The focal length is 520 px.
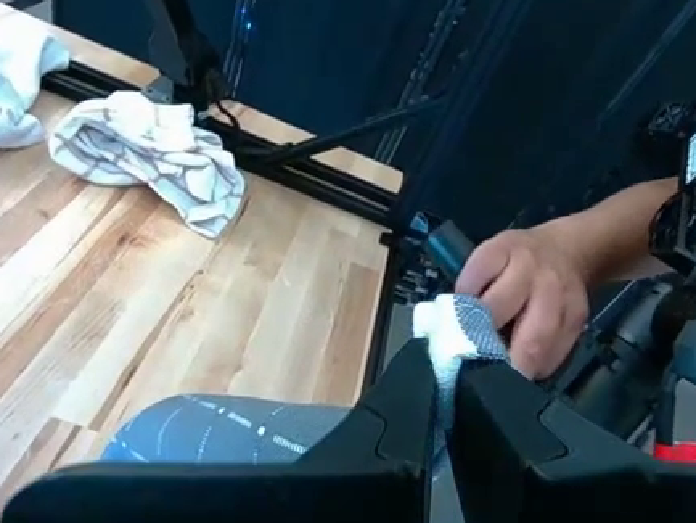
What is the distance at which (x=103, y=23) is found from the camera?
1.593 metres

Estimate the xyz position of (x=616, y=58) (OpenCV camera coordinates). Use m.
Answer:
(0.695, -0.525, 1.288)

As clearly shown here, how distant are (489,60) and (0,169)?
600 millimetres

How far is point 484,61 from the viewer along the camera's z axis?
0.601 meters

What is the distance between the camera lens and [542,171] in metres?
1.548

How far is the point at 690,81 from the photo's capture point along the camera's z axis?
1.274 metres

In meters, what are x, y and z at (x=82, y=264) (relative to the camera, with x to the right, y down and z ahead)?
(-0.294, 0.004, 0.605)

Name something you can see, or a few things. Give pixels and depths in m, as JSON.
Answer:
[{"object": "small patterned cloth", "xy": [457, 332], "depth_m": 0.096}]

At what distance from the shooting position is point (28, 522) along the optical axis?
0.036 metres

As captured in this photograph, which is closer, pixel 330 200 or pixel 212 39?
pixel 330 200

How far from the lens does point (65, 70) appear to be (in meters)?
0.824

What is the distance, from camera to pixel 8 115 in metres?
0.666

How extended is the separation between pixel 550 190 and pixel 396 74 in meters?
0.594

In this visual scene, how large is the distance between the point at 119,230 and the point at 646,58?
130.2cm

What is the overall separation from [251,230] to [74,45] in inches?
18.59

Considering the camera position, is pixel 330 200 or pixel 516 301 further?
pixel 330 200

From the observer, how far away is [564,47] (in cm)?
130.4
